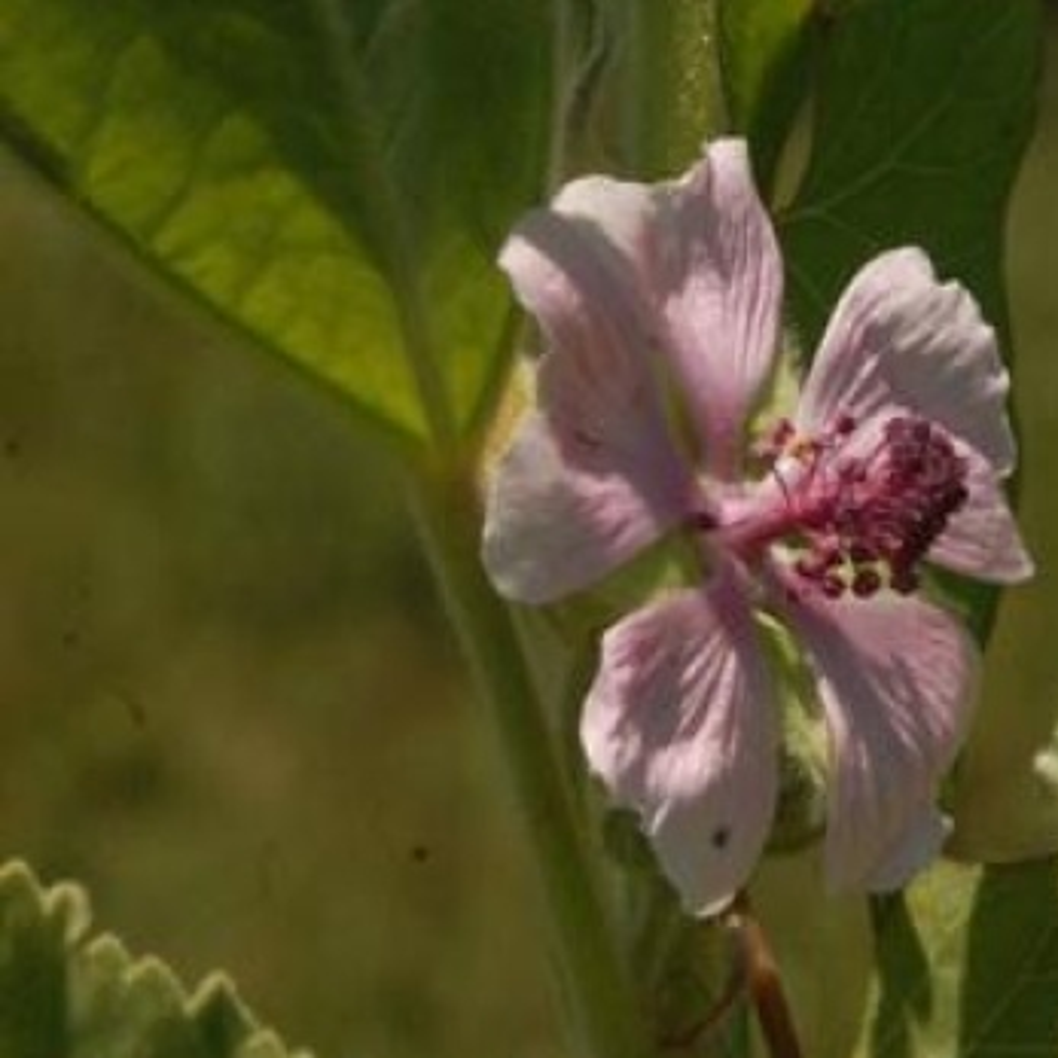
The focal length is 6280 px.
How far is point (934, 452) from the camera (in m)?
0.33
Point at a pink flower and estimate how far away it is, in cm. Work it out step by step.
Position in the image: (760, 532)
Edges: (669, 184), (846, 885)
Size in the image = sqrt((846 - 669)**2 + (885 - 184)**2) = 723 px
Physical size ~ 3.7 cm
Depth = focal length * physical size / size in the image = 6280 * 3.7 / 723 = 32.1 cm
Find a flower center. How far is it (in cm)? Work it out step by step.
Position in the image: (858, 504)
Edges: (727, 541), (965, 471)
Size in the image = sqrt((965 - 727)**2 + (541 - 471)**2) = 248 px
Physical size ~ 1.3 cm
Depth = focal length * physical size / size in the image = 6280 * 1.3 / 248 = 32.9 cm
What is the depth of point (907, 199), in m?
0.35
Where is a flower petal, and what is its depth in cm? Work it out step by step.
Position in the image: (690, 736)
Edges: (672, 596), (708, 913)
Size in the image = sqrt((708 - 672)**2 + (913 - 596)**2) = 319 px
Physical size ~ 1.6 cm
Depth = focal length * physical size / size in the image = 6280 * 1.6 / 319 = 31.5 cm
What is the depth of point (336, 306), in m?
0.32
